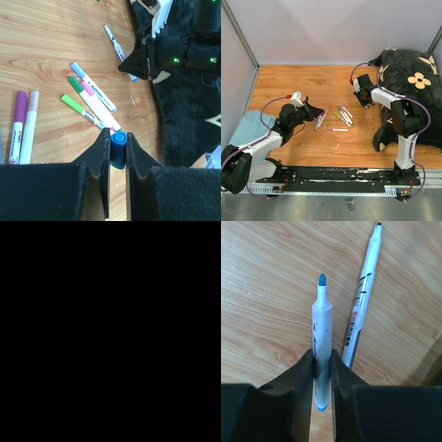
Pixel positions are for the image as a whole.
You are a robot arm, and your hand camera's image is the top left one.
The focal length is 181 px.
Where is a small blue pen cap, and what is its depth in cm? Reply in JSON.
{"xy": [118, 152], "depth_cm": 12.5}
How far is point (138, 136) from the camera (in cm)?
41.8
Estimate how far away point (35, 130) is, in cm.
24.6
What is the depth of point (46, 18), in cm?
30.4
